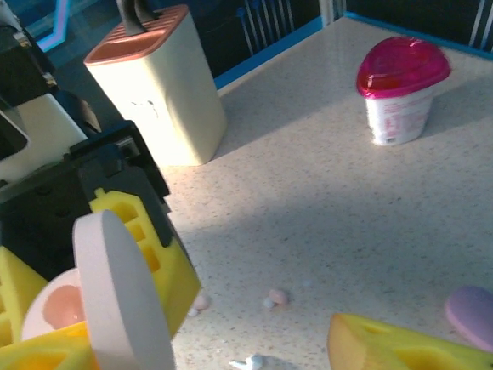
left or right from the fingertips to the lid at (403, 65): Right.
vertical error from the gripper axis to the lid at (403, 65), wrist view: Up: 5.1 cm.
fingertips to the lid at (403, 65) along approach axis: 33.9 cm.
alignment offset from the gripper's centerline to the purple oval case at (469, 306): Right: 20.9 cm, down: 12.8 cm.
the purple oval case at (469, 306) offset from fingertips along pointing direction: 14.8 cm.
